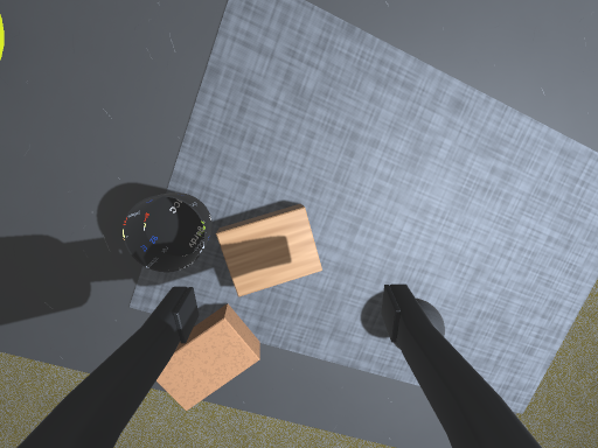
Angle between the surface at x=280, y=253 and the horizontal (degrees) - 0 deg
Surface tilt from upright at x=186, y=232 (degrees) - 90 deg
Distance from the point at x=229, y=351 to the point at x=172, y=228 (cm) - 10 cm
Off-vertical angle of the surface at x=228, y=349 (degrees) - 90 deg
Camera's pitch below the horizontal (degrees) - 77 deg
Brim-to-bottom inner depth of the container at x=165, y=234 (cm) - 3 cm
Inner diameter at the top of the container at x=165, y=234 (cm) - 5 cm
